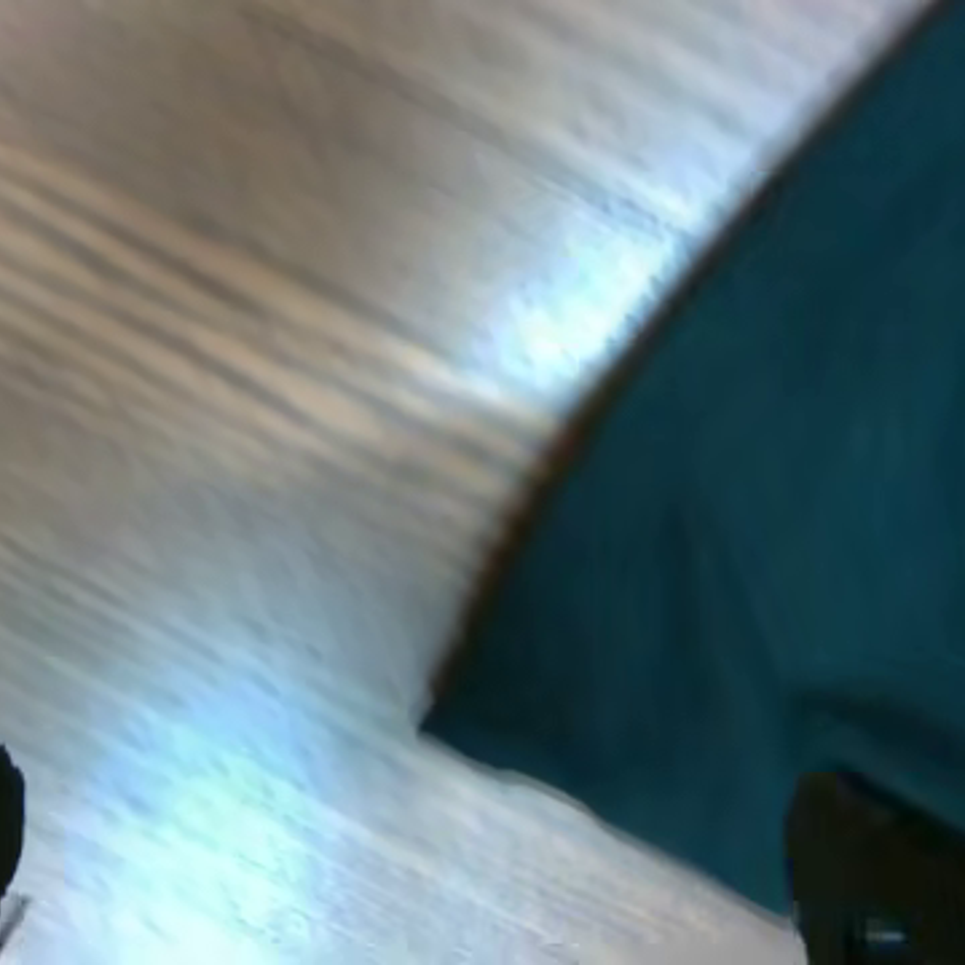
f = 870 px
tool tip to the teal cloth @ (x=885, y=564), distance please
I need it in cm. Digits only.
11.9
